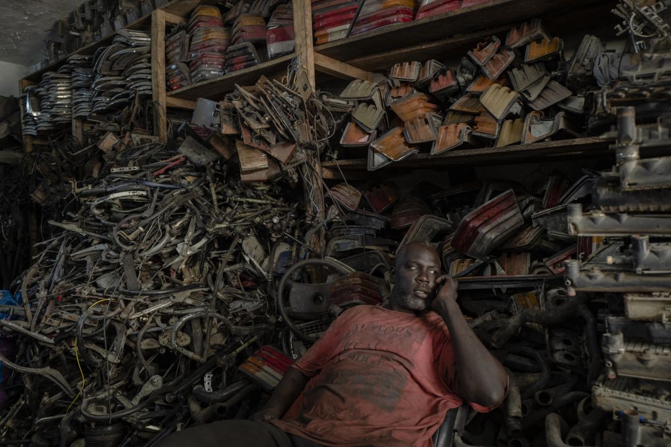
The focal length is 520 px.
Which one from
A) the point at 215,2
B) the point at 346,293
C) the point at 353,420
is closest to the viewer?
the point at 353,420

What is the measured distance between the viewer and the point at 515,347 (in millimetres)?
2830

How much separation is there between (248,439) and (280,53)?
3.81 m

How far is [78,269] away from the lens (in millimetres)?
4625

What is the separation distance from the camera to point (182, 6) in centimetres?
623

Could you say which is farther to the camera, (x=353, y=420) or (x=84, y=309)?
(x=84, y=309)

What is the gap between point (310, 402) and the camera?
256 cm

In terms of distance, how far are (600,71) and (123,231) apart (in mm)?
3737

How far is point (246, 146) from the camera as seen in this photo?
4.29 m

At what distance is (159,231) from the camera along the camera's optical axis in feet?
14.3

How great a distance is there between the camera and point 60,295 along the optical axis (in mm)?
4305

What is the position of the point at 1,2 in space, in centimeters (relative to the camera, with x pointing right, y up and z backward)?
(-466, 309, -727)

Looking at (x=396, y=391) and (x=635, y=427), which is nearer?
(x=635, y=427)

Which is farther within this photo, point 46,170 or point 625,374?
point 46,170

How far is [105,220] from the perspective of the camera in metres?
4.57

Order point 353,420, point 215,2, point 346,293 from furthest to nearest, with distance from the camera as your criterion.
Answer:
1. point 215,2
2. point 346,293
3. point 353,420

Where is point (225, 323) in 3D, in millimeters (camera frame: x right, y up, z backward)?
(-860, -781, -4059)

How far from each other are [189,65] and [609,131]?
16.5 ft

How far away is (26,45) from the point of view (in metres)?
8.94

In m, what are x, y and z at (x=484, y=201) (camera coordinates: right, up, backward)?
(1.15, 0.17, -4.01)

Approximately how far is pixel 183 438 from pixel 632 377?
182cm

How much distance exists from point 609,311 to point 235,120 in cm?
308

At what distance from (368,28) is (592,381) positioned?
3.21 metres
